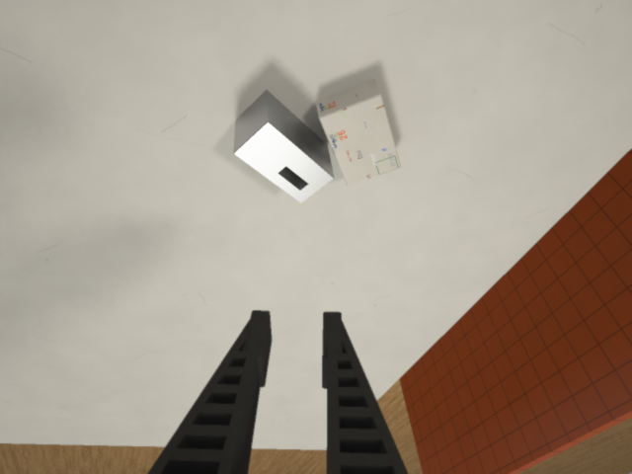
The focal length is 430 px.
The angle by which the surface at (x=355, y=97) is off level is 90°.
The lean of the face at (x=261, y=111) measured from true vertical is 0°.
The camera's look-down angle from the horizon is 44°.
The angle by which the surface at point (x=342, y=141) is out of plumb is 90°.
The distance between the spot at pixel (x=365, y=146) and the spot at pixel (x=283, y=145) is 0.07 m.
